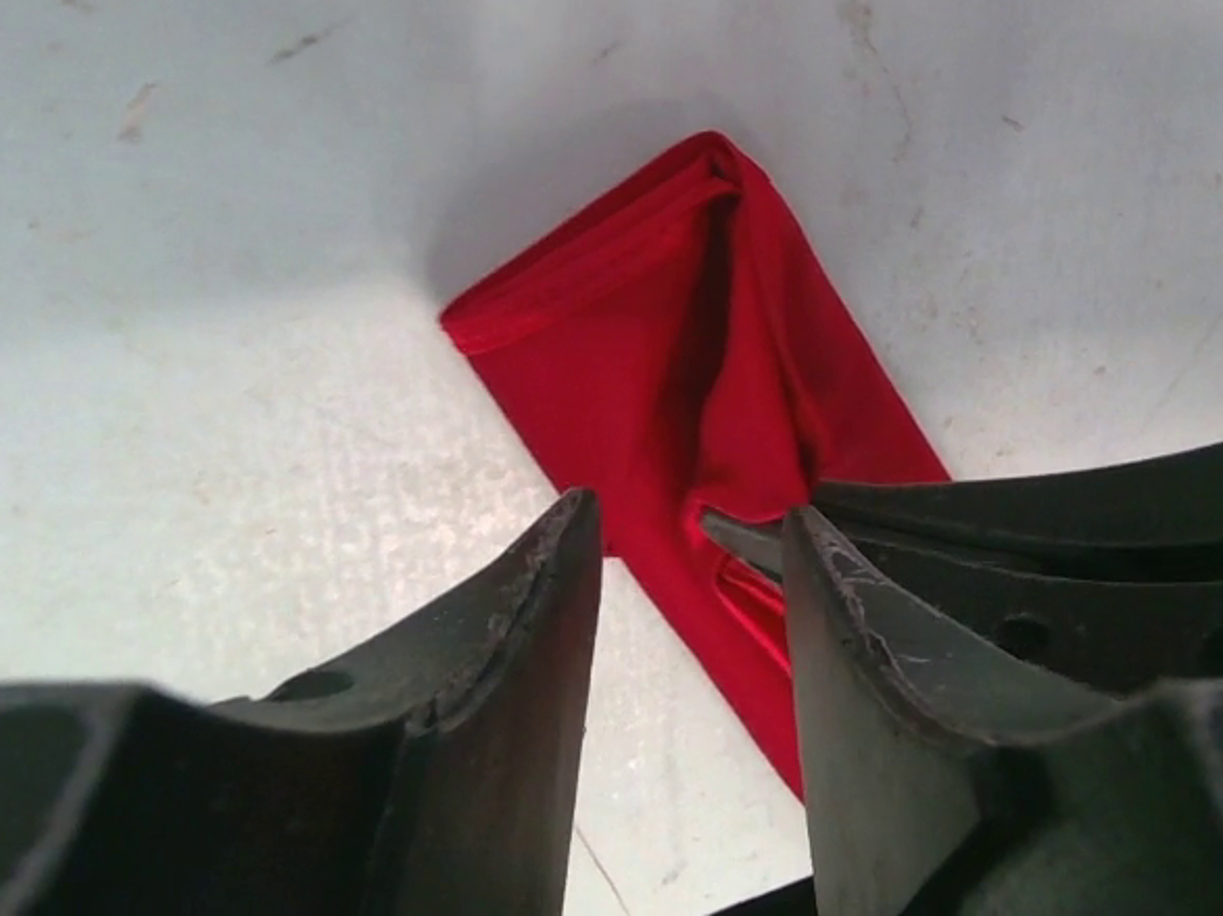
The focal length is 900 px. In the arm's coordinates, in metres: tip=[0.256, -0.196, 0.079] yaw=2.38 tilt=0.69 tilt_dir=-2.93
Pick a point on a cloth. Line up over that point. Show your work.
Cloth: pixel (662, 343)
Going straight down, the gripper lands at: (564, 412)
Gap right in the image ~ 0.024 m
Gap up in the image ~ 0.014 m
Image right, in the arm's axes = (cos(yaw), sin(yaw)) = (cos(2.38), sin(2.38)) = (-0.724, 0.690)
Image up, in the arm's axes = (-sin(yaw), cos(yaw)) = (-0.690, -0.724)
Move = gap right * image right + gap up * image up = 0.024 * (-0.724, 0.690) + 0.014 * (-0.690, -0.724) = (-0.027, 0.006) m
Goal = tip + move = (0.256, -0.196) + (-0.027, 0.006) = (0.229, -0.190) m
Distance to move = sqrt((-0.027)**2 + 0.006**2) = 0.028 m
Lined up to begin with (within 0.02 m)? 0.028 >= 0.02, so no
